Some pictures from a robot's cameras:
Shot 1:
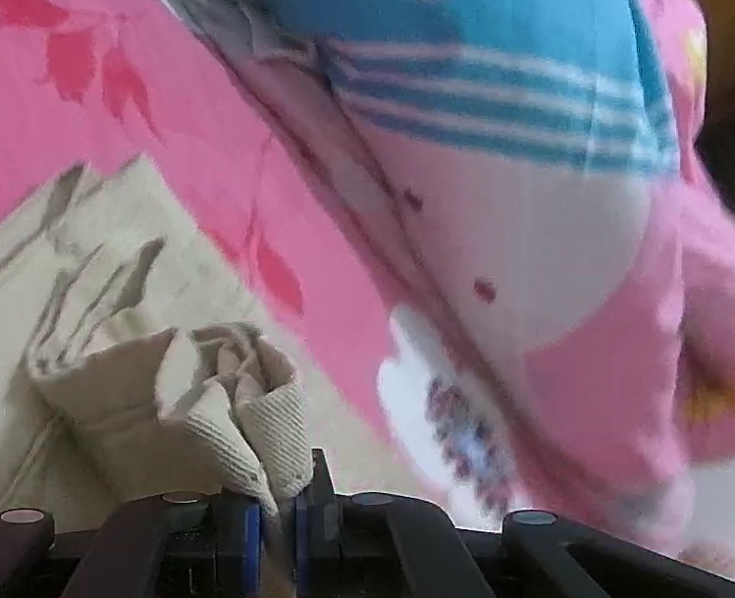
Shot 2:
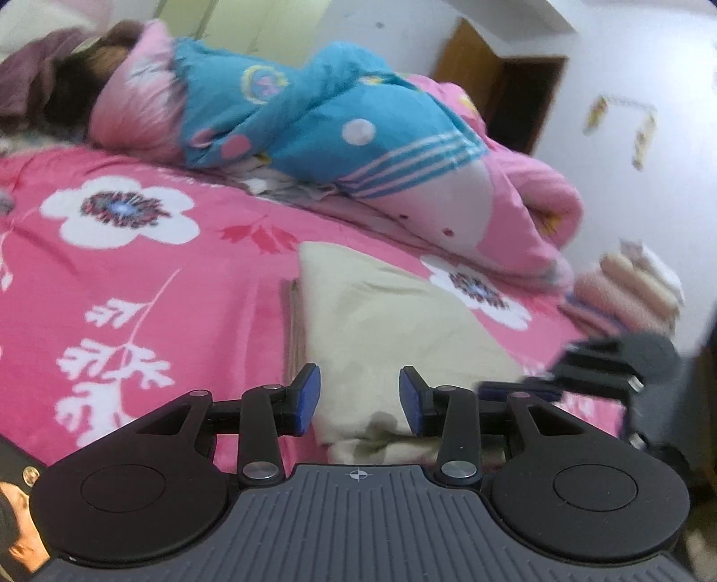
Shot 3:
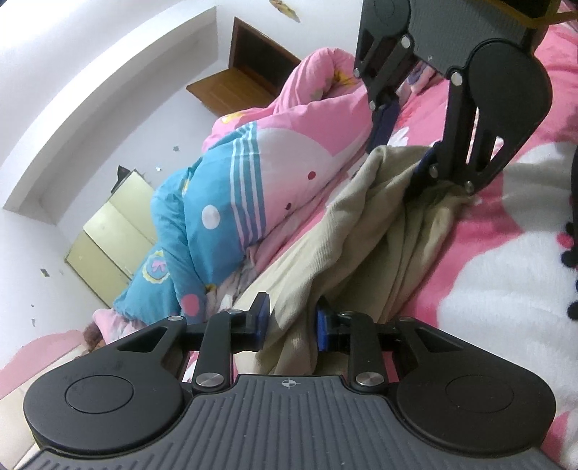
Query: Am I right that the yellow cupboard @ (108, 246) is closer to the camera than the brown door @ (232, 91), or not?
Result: Yes.
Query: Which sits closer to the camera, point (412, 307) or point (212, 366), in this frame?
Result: Point (212, 366).
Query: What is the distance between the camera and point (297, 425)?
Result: 1.7 inches.
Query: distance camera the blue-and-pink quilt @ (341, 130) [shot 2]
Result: 22.6 inches.
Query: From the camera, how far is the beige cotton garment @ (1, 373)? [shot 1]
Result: 6.6 inches.
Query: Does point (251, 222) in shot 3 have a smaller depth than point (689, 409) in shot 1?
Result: Yes.
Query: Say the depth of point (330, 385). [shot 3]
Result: 2.2 inches.
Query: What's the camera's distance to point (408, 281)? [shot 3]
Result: 6.2 inches.
